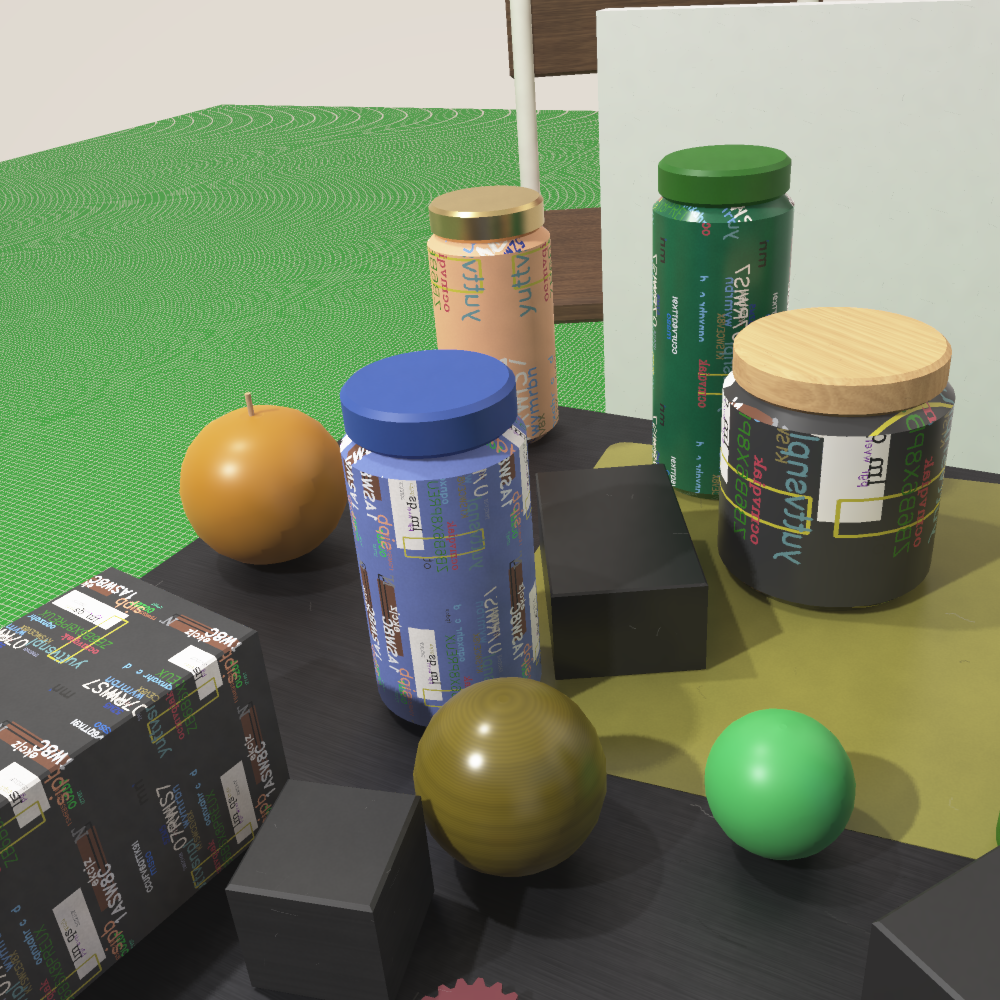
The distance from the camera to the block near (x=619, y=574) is thirty-eight centimetres.
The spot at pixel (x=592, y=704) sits thirty-eight centimetres from the camera.
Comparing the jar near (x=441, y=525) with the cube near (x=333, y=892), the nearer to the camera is the cube.
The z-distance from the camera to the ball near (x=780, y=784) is twenty-nine centimetres.
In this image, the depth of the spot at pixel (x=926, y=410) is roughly thirty-eight centimetres.
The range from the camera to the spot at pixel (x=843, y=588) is forty-one centimetres.
